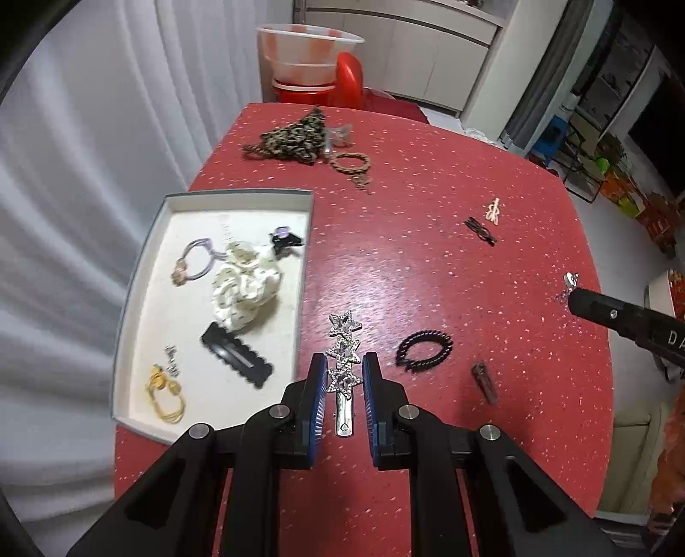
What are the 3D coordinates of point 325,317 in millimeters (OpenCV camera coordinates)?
(-20, 27, 272)

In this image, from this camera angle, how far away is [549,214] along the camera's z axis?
0.384 metres

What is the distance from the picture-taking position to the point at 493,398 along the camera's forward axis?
0.820ft

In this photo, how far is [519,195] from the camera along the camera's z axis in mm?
389

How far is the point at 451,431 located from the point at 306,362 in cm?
19.8

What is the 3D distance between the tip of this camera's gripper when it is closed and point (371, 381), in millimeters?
39

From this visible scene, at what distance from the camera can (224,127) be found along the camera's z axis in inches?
25.42

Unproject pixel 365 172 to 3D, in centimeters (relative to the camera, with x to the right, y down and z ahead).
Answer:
(2.9, -17.2, 35.5)

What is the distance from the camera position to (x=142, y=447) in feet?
0.626

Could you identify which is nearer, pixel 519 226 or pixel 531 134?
pixel 519 226

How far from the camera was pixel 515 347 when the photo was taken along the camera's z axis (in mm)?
277

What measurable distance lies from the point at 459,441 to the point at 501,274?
0.316 meters

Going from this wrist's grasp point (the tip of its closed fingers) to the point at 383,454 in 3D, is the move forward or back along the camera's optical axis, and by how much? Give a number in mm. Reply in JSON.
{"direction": "back", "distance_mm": 67}

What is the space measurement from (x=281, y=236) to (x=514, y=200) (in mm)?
396

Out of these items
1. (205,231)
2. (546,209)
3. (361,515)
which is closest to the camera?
(361,515)

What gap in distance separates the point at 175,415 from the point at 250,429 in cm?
22.4

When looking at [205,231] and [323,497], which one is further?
[205,231]

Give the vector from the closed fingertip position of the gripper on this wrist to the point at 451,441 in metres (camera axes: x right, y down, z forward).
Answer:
(0.031, 0.009, -0.067)

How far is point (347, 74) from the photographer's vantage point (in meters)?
0.596

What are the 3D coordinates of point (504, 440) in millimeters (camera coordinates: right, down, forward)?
(45, 42, 56)

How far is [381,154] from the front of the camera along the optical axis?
14.93 inches

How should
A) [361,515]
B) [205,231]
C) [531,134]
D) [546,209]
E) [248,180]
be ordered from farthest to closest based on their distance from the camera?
1. [531,134]
2. [546,209]
3. [248,180]
4. [205,231]
5. [361,515]

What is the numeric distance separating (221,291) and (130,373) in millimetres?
155

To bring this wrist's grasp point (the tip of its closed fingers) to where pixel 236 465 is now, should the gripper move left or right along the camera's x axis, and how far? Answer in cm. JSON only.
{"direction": "left", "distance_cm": 2.7}

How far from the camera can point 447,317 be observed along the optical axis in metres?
0.284

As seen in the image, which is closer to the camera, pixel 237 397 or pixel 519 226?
pixel 237 397

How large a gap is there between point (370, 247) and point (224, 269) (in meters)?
0.167
